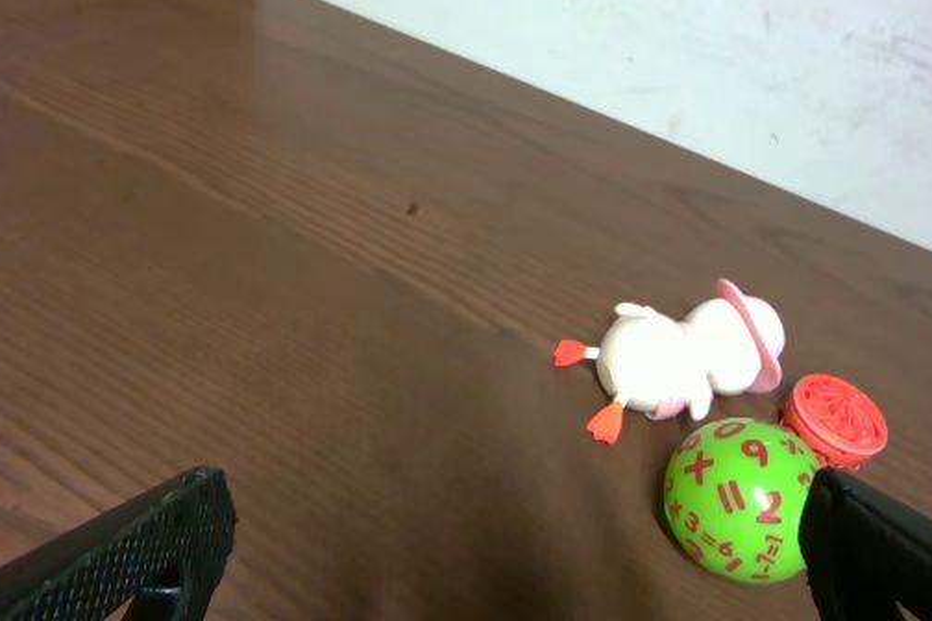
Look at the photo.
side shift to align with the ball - 92mm right
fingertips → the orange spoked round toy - 286mm
